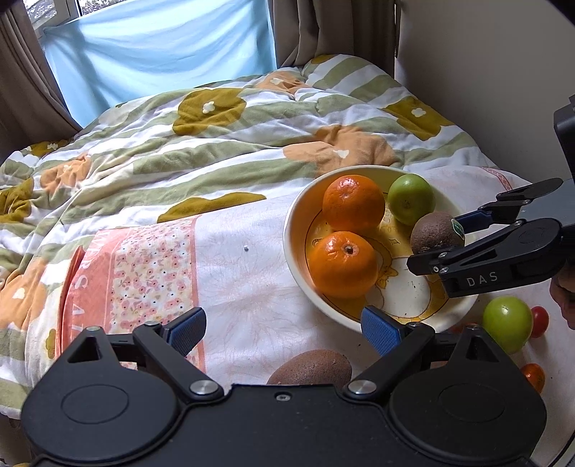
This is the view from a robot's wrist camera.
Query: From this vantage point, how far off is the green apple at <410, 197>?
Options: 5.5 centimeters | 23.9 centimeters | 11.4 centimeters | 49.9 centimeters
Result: 23.9 centimeters
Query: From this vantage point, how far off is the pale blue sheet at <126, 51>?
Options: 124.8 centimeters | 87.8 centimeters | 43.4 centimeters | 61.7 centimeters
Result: 87.8 centimeters
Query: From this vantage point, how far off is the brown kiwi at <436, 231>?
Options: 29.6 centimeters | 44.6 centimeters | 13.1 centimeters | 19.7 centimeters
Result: 19.7 centimeters
